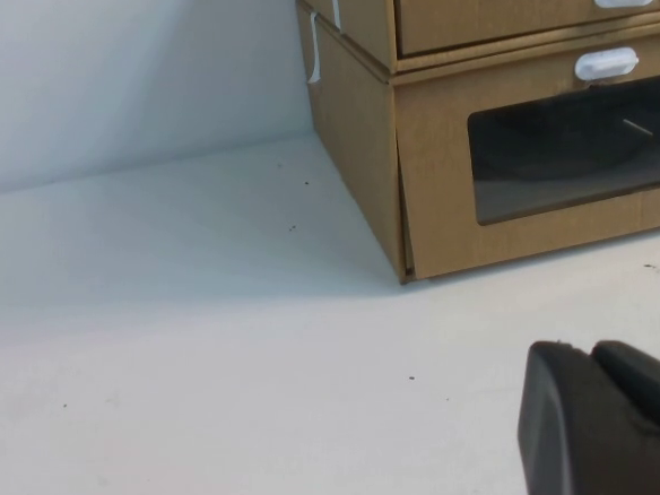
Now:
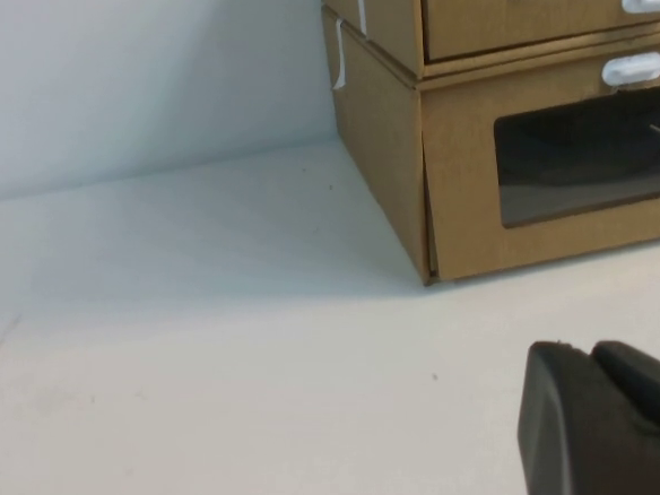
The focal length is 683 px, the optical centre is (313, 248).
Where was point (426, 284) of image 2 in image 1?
[402, 282]
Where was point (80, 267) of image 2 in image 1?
[50, 266]
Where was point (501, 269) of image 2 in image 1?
[476, 265]
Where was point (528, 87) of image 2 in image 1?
[502, 82]
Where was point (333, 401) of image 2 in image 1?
[308, 402]
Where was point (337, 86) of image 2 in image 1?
[312, 80]
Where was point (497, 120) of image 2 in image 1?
[472, 115]
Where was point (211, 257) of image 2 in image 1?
[185, 255]
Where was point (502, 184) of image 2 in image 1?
[477, 180]
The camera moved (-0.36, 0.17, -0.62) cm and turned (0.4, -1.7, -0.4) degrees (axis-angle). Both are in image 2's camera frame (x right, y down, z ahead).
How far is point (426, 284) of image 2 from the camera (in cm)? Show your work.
Same point in image 1: (402, 282)
Lens distortion: small
Corrected for the turn = (402, 282) rotated by (-0.4, 1.7, 0.4) degrees = (422, 288)
Parallax in x = 422 − 426 = -4 px, too small to triangulate
Estimated depth ≈ 46.4 cm
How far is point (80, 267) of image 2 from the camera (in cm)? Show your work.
Same point in image 1: (50, 266)
Lens distortion: small
Corrected for the turn = (50, 266) rotated by (-0.4, 1.7, 0.4) degrees = (73, 269)
Parallax in x = 73 − 80 = -7 px, too small to triangulate
Estimated depth ≈ 55.5 cm
